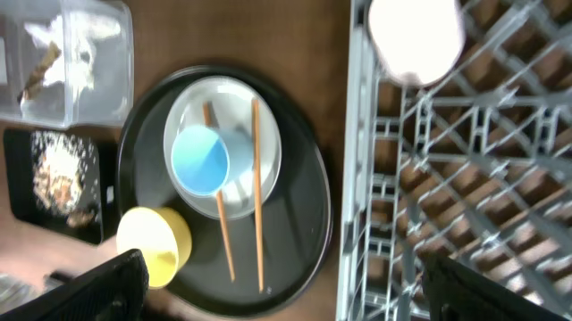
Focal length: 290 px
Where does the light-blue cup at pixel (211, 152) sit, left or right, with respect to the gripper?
left
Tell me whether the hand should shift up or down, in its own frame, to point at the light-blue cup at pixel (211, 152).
down
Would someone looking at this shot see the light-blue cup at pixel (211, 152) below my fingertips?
no
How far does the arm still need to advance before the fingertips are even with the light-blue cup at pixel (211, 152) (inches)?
about 8.9 in
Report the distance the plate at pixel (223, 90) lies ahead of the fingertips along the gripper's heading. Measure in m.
about 0.318 m
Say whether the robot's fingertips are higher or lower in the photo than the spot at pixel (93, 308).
higher
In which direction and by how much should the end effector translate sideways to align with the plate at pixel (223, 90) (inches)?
left 3.2 in
